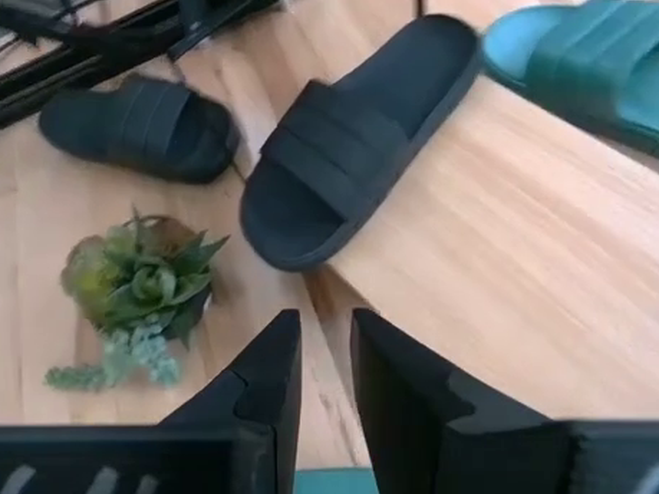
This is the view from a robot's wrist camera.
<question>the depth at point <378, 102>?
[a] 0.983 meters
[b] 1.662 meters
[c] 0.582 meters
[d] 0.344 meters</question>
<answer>[d] 0.344 meters</answer>
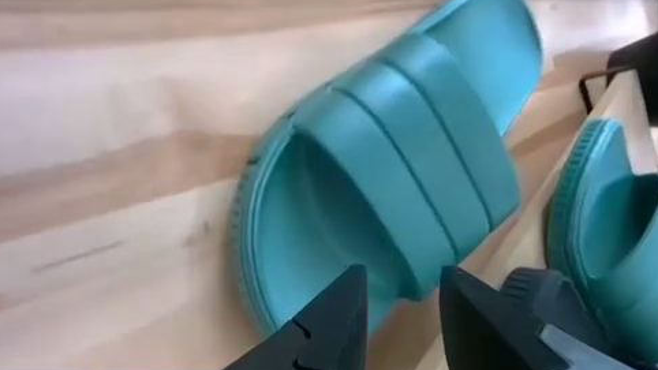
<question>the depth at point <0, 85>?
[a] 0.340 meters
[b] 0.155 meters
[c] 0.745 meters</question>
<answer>[b] 0.155 meters</answer>
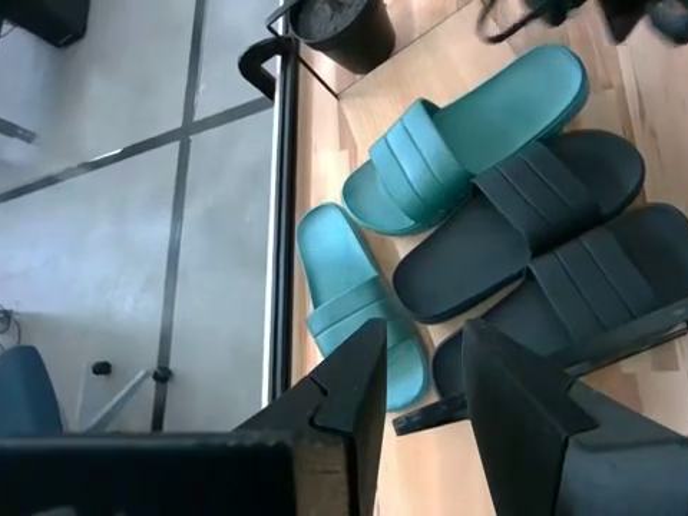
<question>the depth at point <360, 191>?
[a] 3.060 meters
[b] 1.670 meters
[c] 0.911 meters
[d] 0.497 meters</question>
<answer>[d] 0.497 meters</answer>
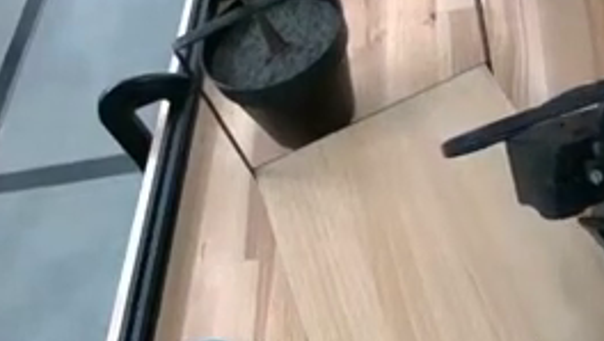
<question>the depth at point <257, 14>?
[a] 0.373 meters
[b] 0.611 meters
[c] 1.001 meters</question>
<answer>[b] 0.611 meters</answer>
